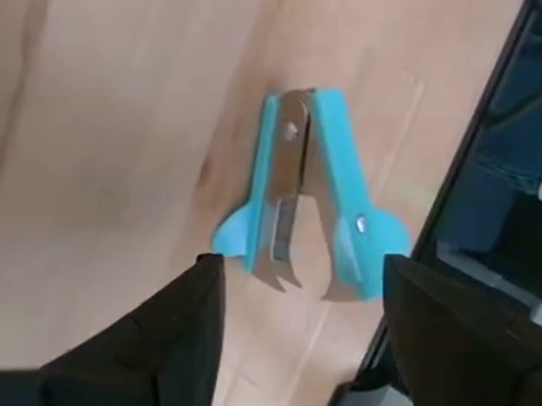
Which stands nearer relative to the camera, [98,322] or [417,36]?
[98,322]

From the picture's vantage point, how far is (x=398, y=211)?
21.0 cm

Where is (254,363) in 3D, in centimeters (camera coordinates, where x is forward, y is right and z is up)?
(17.6, -0.6, -5.9)

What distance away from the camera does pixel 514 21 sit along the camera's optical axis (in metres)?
0.218

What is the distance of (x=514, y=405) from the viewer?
2.40 inches

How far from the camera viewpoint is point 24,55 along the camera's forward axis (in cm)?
8.1

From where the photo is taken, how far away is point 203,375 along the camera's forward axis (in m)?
0.083

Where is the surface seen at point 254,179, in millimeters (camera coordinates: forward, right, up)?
(131, -5, 6)

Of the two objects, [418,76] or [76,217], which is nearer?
[76,217]

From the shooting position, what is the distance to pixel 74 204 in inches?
3.90

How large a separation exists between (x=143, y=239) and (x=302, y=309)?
8.7 centimetres

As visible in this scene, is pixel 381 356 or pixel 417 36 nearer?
pixel 417 36

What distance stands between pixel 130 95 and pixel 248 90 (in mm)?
33

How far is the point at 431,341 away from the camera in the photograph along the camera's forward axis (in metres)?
0.082

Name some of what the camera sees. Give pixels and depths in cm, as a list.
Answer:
- blue staple remover (341,167): 11.1 cm

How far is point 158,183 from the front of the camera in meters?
0.112

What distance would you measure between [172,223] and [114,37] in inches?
1.87

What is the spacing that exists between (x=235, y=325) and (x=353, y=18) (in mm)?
102
